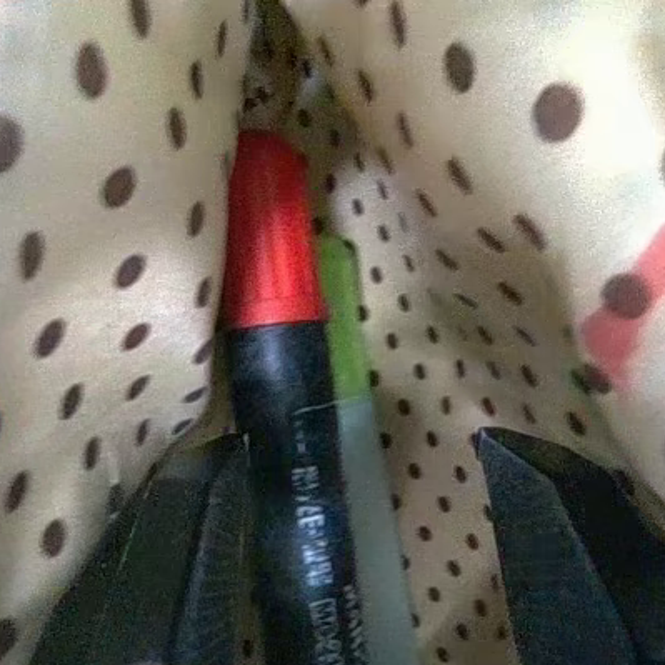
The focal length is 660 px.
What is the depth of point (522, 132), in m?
0.06
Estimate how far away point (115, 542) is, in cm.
6.9
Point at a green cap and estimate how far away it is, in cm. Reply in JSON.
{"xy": [339, 275], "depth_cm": 13.3}
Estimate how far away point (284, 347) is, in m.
0.11
